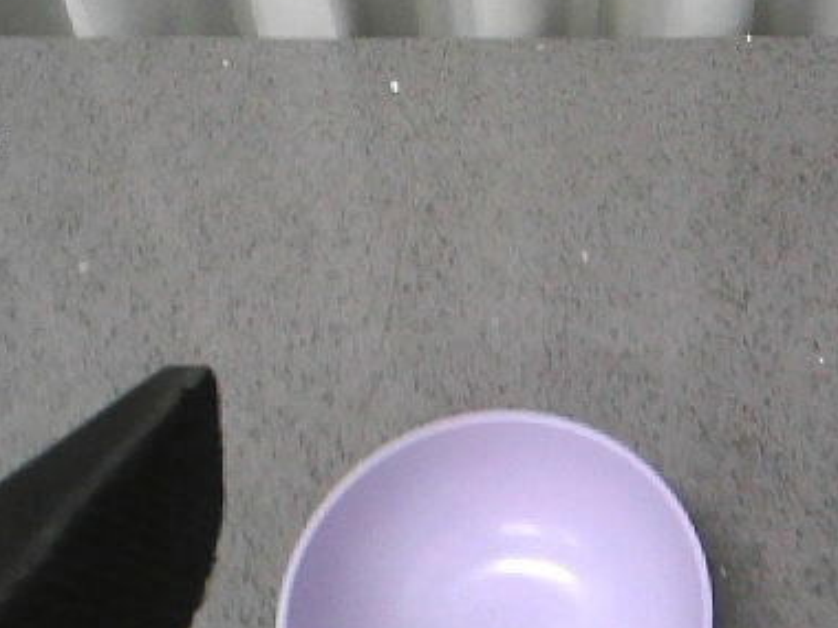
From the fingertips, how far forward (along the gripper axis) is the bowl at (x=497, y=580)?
214 mm

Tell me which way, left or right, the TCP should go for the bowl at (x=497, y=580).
left

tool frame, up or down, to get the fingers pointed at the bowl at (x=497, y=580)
down

